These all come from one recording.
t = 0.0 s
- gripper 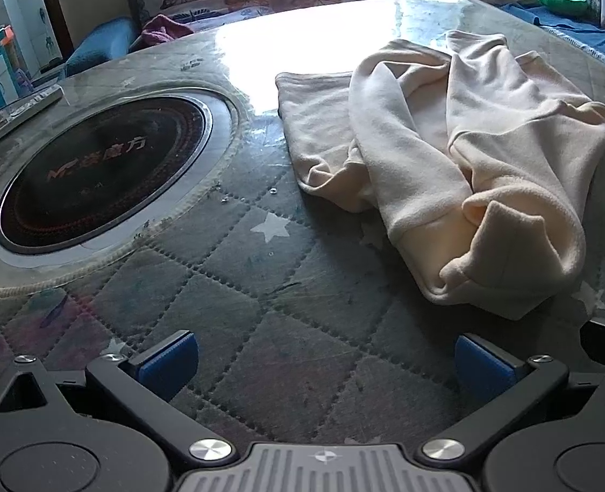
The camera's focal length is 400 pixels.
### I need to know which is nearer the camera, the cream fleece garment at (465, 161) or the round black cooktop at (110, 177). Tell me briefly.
The cream fleece garment is closest.

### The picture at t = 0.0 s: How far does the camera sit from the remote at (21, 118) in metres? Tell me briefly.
Approximately 0.441 m.

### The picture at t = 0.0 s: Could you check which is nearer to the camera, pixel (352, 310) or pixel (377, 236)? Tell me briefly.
The nearer one is pixel (352, 310).

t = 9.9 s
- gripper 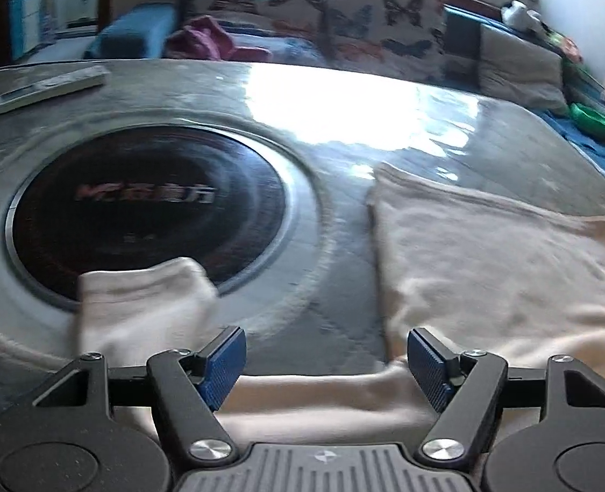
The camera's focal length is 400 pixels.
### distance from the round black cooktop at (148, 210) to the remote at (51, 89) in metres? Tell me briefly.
Close to 0.283 m.

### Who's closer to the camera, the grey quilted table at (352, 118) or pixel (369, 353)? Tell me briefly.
Pixel (369, 353) is nearer.

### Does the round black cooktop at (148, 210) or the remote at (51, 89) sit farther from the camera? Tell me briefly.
The remote, it's more distant.

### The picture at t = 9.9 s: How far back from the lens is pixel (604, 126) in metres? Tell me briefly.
Pixel (604, 126) sits about 1.592 m away.

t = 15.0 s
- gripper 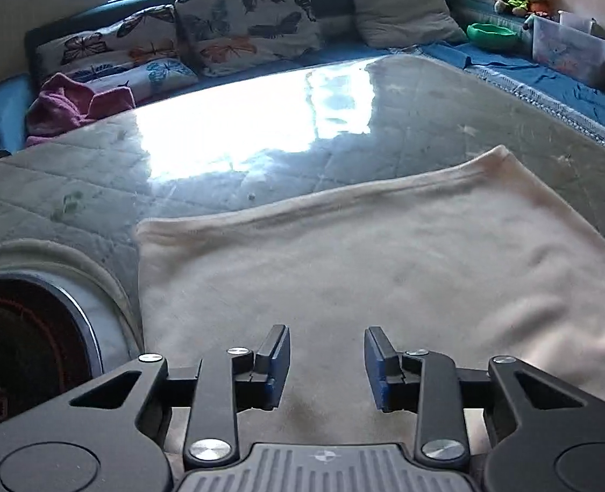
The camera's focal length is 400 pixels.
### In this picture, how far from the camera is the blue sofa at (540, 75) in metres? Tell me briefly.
Around 1.417 m.

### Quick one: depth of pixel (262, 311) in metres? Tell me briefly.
0.202 m from the camera.

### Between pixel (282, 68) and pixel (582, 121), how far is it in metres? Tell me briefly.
About 1.205 m, straight-line.

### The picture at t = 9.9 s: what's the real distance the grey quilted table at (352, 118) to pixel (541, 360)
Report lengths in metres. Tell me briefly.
Close to 0.341 m.

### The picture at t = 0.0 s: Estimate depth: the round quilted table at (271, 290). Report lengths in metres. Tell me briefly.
0.180 m, roughly.

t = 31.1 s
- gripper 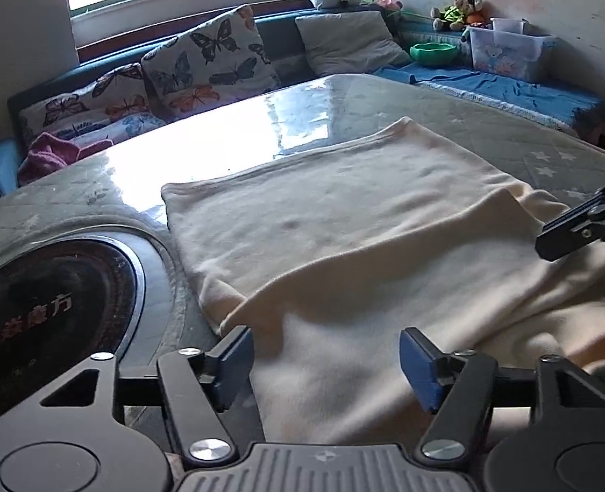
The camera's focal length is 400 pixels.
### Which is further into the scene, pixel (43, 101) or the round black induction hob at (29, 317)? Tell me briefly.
It would be pixel (43, 101).

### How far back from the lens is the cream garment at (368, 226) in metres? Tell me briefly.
Roughly 0.292 m.

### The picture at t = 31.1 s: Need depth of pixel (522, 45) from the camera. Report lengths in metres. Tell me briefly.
Approximately 1.570 m.

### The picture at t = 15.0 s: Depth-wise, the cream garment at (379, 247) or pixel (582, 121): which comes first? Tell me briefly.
Closer: the cream garment at (379, 247)

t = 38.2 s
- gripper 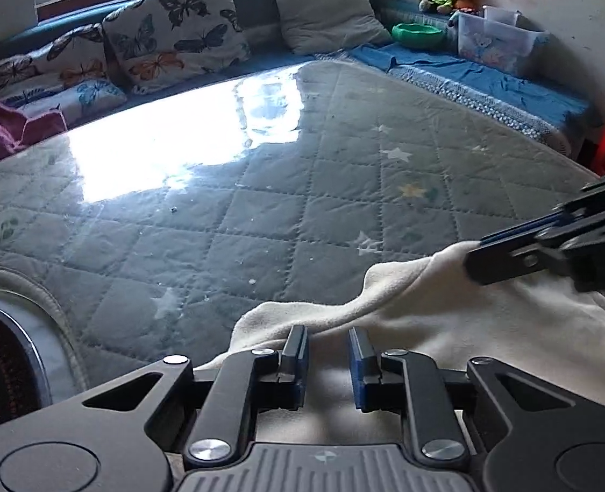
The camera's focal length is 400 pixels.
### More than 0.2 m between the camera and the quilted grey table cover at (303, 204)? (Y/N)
Y

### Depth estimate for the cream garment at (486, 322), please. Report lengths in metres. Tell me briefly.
Approximately 0.175 m.

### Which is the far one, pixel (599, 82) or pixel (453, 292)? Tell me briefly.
My answer is pixel (599, 82).

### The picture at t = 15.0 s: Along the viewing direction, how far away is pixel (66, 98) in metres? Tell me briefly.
It's roughly 1.118 m from the lens.

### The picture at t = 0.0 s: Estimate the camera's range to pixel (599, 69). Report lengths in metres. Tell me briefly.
Roughly 0.309 m from the viewpoint.

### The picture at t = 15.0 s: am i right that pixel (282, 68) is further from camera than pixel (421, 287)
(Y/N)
Y

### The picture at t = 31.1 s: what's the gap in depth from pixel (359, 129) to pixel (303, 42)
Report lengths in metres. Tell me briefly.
My estimate is 1.566 m.

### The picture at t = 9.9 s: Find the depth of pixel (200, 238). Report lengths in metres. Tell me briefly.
Roughly 0.275 m.

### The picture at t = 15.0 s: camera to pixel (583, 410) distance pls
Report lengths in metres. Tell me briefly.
The camera is 0.062 m from pixel (583, 410).

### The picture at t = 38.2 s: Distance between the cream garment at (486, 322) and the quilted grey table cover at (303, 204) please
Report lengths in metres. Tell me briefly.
approx 0.160 m

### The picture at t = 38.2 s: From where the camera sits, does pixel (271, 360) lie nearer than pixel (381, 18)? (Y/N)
Y

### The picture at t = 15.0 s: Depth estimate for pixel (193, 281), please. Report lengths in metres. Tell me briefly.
Maybe 0.222 m.

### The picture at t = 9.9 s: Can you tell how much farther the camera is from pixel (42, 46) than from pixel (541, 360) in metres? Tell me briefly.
My estimate is 2.396 m.

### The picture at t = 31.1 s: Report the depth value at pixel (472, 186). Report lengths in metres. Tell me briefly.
The depth is 0.323 m.

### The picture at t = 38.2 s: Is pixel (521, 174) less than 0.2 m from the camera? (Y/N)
N

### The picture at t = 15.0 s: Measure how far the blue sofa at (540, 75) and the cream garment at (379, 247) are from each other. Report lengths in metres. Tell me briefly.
Roughly 1.724 m in a straight line.

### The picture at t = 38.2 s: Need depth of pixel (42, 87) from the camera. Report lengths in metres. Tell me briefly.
About 1.221 m.

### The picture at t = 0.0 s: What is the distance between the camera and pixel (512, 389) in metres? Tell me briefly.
I'd estimate 0.077 m.

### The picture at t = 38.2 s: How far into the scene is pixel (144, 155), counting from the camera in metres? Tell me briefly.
Depth: 0.355 m.

